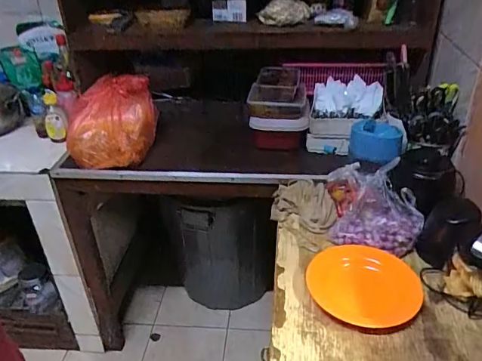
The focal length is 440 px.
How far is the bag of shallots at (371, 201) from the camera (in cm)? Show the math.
Opposite edges: (399, 157), (399, 257)
Real size: about 22.1 cm
Apparent size = 257 - 157 = 100 px
Depth = focal length * real size / apparent size = 440 * 22.1 / 100 = 97.2 cm
